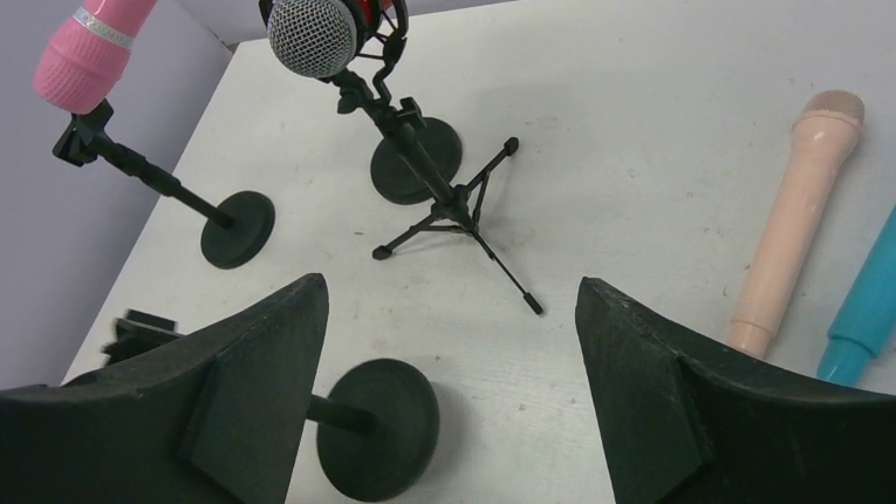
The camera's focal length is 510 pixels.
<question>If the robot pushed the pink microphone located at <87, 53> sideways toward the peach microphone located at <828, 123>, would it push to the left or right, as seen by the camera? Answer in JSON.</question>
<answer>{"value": "right"}</answer>
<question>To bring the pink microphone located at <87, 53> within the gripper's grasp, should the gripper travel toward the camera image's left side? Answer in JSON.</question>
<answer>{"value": "yes"}</answer>
